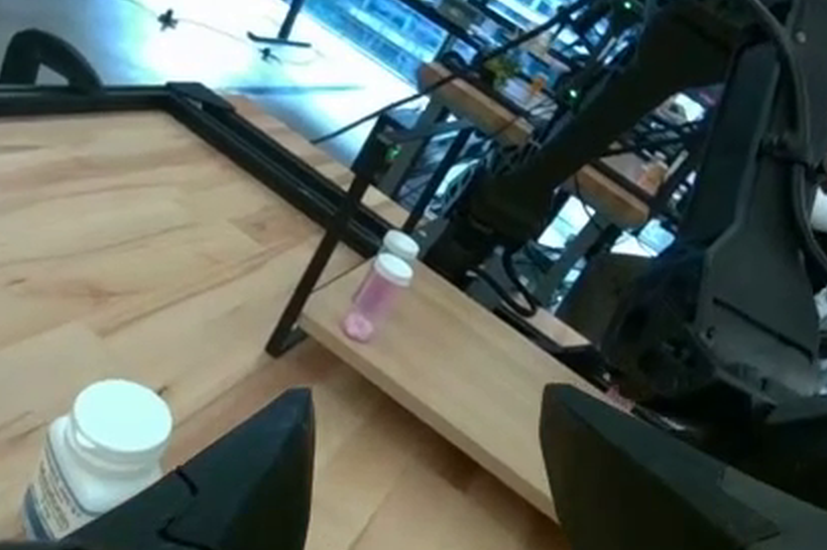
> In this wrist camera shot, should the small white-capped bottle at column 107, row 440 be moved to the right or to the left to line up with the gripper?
right
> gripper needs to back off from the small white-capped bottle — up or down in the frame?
up
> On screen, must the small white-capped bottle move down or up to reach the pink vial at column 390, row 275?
up
